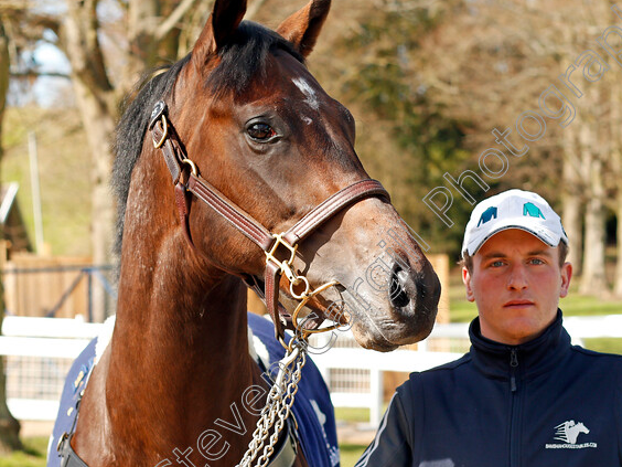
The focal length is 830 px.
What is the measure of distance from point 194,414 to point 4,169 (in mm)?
37422

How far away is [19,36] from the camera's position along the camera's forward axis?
9.83 metres

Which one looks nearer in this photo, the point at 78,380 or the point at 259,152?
the point at 259,152

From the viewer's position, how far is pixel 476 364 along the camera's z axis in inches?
73.6

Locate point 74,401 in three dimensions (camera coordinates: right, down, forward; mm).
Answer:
(-687, 487, 2412)

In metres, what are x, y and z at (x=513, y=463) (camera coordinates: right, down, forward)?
(0.42, 0.48, 1.72)

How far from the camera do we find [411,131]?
2357cm

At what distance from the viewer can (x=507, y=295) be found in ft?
6.00

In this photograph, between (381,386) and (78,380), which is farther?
(381,386)

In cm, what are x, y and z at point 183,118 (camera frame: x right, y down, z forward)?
(-31, -28, 203)

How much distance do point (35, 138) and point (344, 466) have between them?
876 cm

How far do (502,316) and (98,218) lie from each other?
953 cm

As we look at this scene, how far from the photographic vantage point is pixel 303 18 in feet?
7.30

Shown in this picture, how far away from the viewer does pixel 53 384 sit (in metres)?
8.09

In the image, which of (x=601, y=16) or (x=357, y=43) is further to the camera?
(x=357, y=43)

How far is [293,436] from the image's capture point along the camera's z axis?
2306mm

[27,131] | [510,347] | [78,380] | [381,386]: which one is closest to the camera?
[510,347]

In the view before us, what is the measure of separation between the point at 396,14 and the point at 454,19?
1.89 m

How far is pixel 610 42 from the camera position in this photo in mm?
11824

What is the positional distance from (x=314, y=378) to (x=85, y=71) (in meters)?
7.40

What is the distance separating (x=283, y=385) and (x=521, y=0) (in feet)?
61.0

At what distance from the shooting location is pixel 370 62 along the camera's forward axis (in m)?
17.1

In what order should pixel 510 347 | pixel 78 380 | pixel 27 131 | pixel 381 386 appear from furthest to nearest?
pixel 27 131
pixel 381 386
pixel 78 380
pixel 510 347
